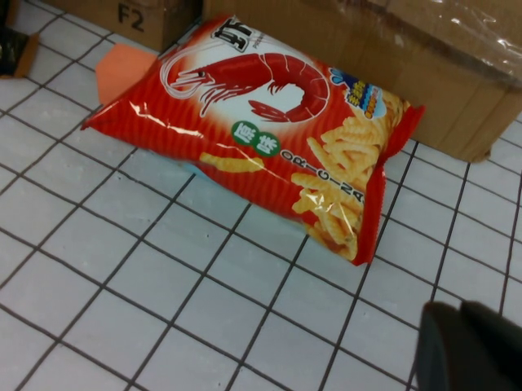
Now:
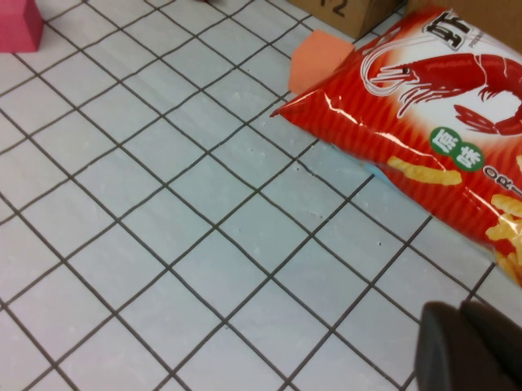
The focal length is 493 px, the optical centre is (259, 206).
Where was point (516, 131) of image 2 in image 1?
[304, 117]
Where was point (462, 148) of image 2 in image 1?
[261, 137]
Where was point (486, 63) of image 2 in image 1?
[270, 60]
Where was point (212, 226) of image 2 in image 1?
[33, 249]
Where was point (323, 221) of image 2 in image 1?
[151, 223]
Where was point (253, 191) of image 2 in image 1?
[74, 206]
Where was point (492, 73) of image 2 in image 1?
[276, 69]
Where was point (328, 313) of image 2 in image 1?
[165, 309]
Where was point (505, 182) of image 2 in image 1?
[300, 161]
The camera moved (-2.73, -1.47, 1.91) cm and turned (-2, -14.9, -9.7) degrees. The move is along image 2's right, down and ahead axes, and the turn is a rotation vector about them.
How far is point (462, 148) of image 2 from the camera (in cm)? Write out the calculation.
Match in image 1: (261, 137)
Lens distortion: small
With the camera's turn undone = (261, 137) rotated by (2, 14.9, 9.7) degrees = (406, 129)
Shift in x = 406 - 462 = -56 px
Pixels from centre = 406 - 259 = 147 px
Depth = (focal length × move right - pixels from centre × move ahead) / shift = (493 × (-2.73) - 147 × 1.91) / (-56) = (-1345.89 - 280.77) / (-56) = -1626.66 / (-56) = 29.0 cm
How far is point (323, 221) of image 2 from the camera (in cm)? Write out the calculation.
Match in image 1: (151, 223)
Lens distortion: small
With the camera's turn undone = (151, 223) rotated by (2, 14.9, 9.7) degrees = (280, 198)
Shift in x = 280 - 323 = -43 px
Pixels from centre = 280 - 259 = 21 px
Depth = (focal length × move right - pixels from centre × move ahead) / shift = (493 × (-2.73) - 21 × 1.91) / (-43) = (-1345.89 - 40.11) / (-43) = -1386 / (-43) = 32.2 cm
